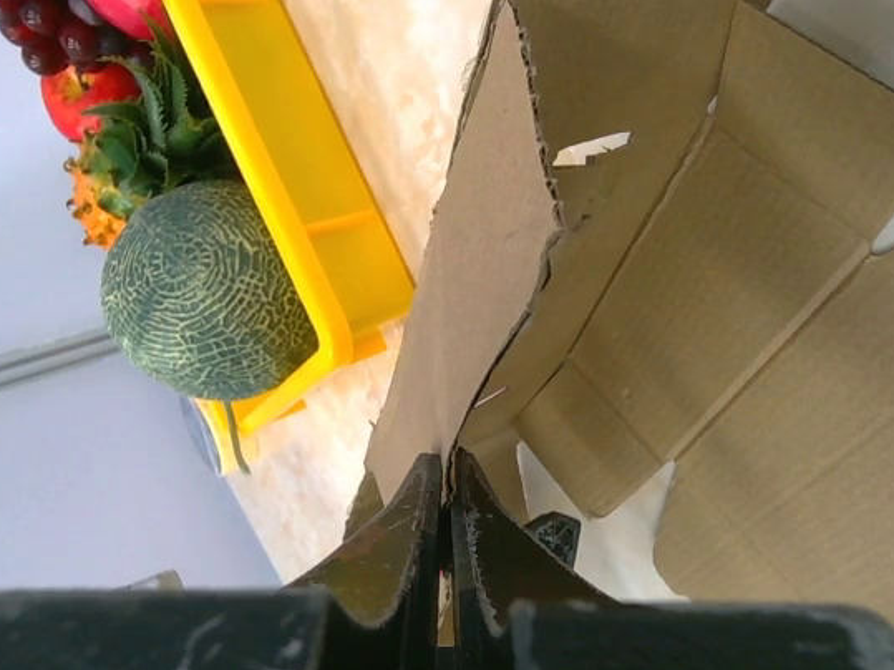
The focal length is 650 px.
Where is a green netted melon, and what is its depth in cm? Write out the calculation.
Pixel: (203, 309)
Endpoints: (151, 201), (242, 396)
Size in the image = sqrt((242 - 151)**2 + (396 - 201)**2) = 215 px
True size ~ 10.9 cm
Depth = focal length * true size / size in the image = 650 * 10.9 / 215 = 33.0 cm
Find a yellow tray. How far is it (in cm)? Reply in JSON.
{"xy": [236, 30], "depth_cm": 30.7}
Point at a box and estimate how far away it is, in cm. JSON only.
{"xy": [677, 297], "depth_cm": 21.4}
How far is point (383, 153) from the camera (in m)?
0.313
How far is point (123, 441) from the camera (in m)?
0.827
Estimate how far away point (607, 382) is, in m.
0.252
